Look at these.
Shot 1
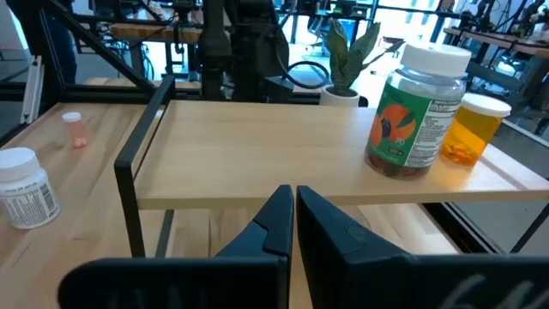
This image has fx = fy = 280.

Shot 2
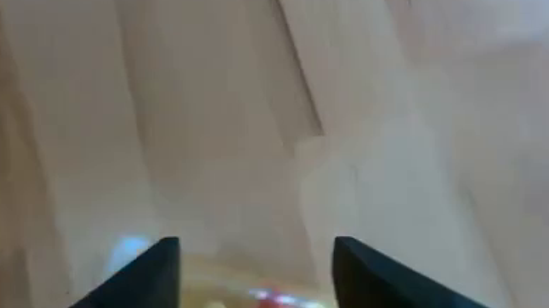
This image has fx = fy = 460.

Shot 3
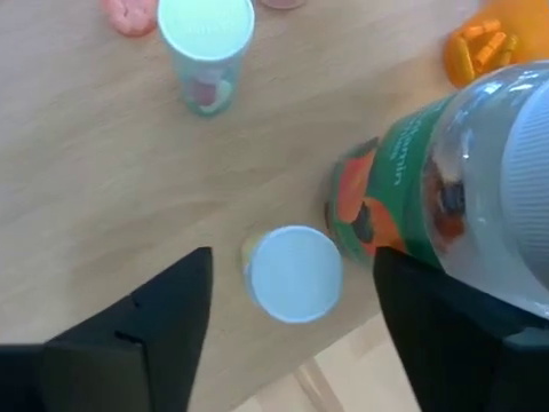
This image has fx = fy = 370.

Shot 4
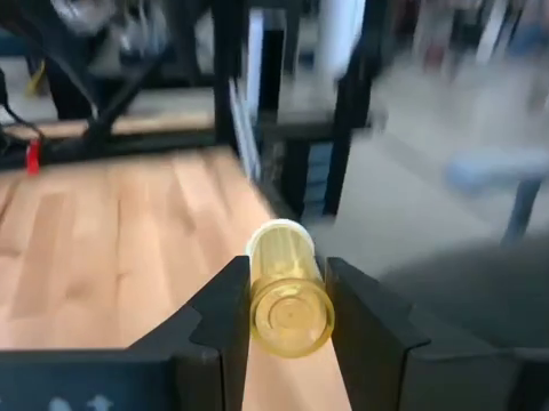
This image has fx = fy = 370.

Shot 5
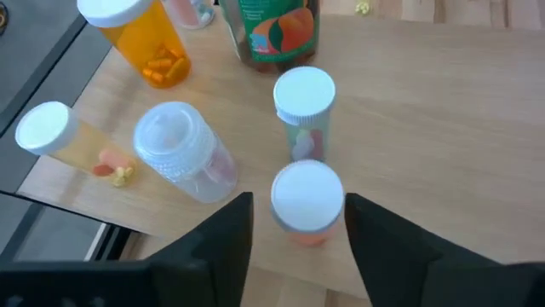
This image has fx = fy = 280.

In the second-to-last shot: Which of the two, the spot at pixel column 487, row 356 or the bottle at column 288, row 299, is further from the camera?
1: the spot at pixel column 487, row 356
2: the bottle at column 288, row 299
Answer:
2
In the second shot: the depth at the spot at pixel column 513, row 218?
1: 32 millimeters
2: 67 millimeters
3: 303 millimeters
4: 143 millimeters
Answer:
4
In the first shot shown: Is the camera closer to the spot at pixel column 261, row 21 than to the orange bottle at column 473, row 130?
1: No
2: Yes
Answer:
1
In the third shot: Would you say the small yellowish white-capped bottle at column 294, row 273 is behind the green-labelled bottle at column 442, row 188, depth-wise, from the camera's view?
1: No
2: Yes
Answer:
2
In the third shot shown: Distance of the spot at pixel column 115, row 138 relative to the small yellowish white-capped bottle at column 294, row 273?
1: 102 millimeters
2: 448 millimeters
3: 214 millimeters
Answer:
1
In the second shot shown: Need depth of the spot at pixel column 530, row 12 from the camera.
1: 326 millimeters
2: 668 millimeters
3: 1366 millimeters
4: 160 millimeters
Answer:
4
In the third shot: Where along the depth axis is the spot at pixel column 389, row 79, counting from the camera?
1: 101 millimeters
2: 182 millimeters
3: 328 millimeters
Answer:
2
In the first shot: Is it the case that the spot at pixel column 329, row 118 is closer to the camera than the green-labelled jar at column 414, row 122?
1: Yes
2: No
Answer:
2
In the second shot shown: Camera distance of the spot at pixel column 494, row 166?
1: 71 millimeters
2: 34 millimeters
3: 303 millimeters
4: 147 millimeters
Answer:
4
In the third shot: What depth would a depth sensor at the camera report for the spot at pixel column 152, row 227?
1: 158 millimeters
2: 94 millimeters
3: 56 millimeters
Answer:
1
